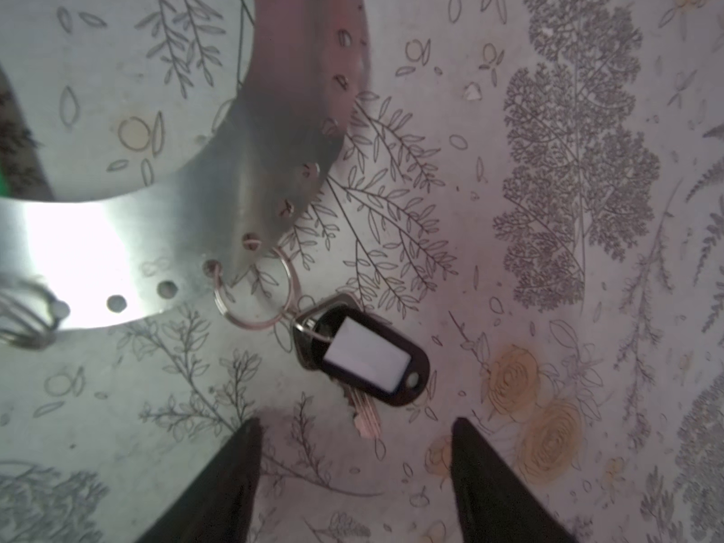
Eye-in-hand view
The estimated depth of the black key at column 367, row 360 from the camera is one hundred four millimetres.
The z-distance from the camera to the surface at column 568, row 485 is one hundred fifty-three millimetres.
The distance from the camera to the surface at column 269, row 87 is eighty-four millimetres.
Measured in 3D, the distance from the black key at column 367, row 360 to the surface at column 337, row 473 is forty-two millimetres.
